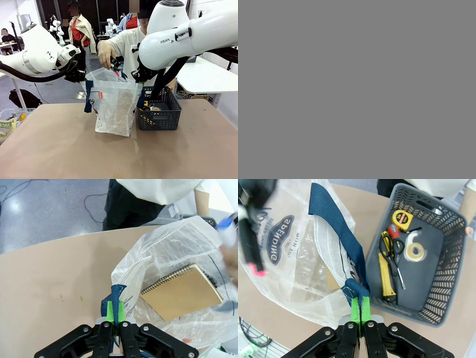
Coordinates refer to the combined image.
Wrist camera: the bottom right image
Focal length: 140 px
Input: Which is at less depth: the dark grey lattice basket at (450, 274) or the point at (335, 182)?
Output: The dark grey lattice basket at (450, 274) is closer to the camera.
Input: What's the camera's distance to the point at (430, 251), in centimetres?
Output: Roughly 41.0 centimetres from the viewpoint.
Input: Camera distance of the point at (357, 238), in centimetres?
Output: 42.0 centimetres from the camera.
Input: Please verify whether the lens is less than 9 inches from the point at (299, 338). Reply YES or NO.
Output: NO.
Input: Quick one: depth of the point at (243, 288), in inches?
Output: 16.6 inches.
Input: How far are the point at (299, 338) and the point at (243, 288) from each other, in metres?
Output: Roughly 0.292 metres in a straight line.
